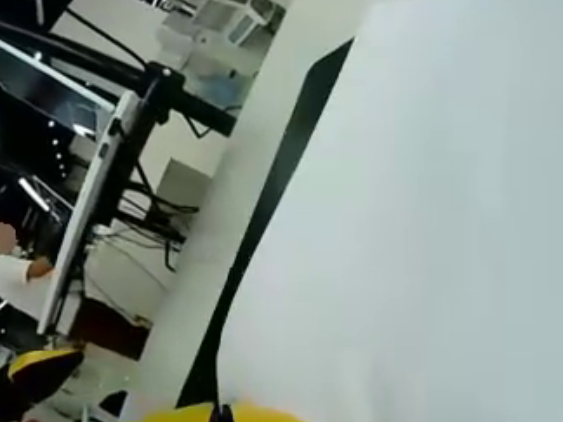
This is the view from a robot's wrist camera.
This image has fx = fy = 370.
How far does the camera sit from the spot at pixel (437, 329) (inches)?
=> Approx. 4.2 inches.
From where the camera stands, is the spot at pixel (73, 252) or the spot at pixel (152, 23) closer?
=> The spot at pixel (73, 252).
Need the farther of the spot at pixel (496, 37) and the spot at pixel (251, 65) from the camera.
=> The spot at pixel (251, 65).
At what distance from the camera does the spot at pixel (320, 386) appear (inches)?
=> Approx. 5.3 inches.
How far from the camera would you say the spot at pixel (433, 209) is (inches)?
=> Approx. 5.2 inches.
Work out how far the spot at pixel (433, 209) is from the spot at pixel (320, 386). Answer in inches.
=> Approx. 3.2 inches.
